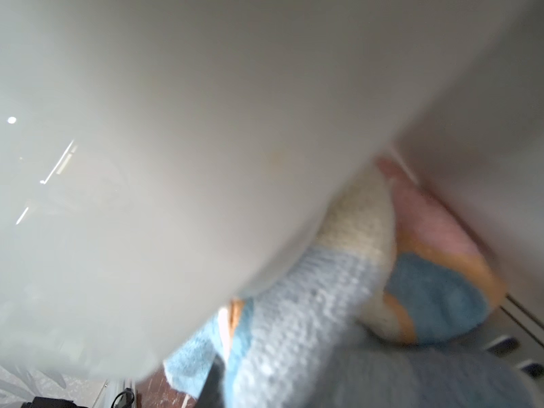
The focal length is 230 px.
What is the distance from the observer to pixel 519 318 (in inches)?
3.98

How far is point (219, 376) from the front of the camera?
60 millimetres

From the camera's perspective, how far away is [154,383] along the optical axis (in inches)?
14.90

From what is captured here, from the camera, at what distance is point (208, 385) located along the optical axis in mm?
63
